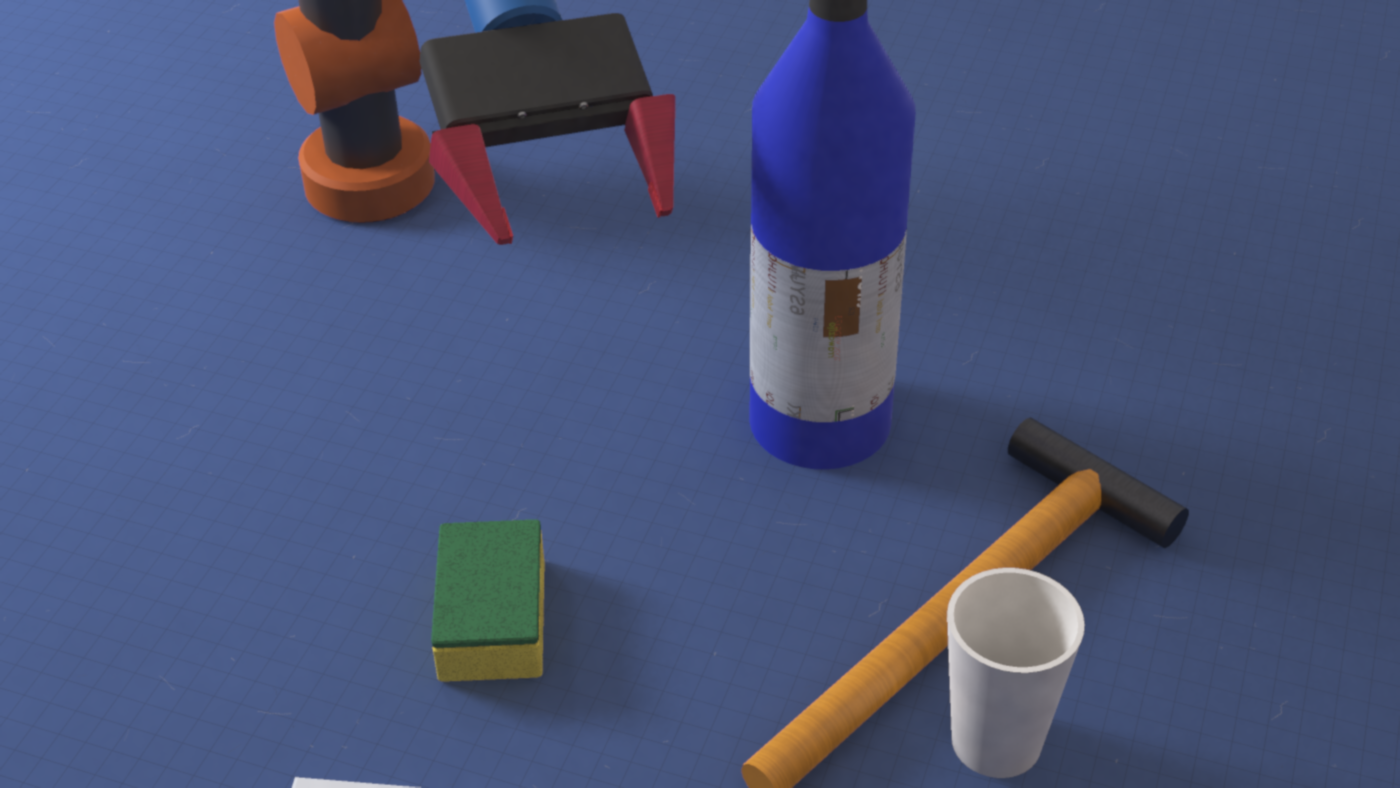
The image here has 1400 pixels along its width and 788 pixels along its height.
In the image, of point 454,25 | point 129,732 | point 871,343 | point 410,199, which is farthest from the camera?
point 454,25

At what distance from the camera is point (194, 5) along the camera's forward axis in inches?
60.80

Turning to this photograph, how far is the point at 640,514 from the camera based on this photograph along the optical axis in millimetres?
1125

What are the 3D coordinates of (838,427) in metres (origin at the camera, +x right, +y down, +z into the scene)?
(0.082, 0.020, 1.127)

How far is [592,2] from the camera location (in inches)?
60.64

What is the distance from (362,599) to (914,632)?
0.312 meters

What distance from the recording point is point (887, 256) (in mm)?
1053

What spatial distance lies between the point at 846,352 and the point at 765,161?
0.131 m

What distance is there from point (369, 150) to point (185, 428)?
246 millimetres

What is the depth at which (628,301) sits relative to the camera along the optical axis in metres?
1.267

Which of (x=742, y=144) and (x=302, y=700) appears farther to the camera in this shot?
(x=742, y=144)

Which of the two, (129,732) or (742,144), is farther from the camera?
(742,144)

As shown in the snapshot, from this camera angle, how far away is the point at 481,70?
100.9 cm

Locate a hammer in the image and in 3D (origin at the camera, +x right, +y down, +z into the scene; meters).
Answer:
(928,624), at (0.123, 0.125, 1.028)

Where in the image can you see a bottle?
(828, 241)

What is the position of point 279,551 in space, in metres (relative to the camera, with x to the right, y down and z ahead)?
(-0.245, 0.092, 1.107)

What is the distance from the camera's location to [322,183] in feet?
4.310

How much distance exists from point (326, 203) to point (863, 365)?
1.429 feet

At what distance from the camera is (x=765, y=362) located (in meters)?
1.115
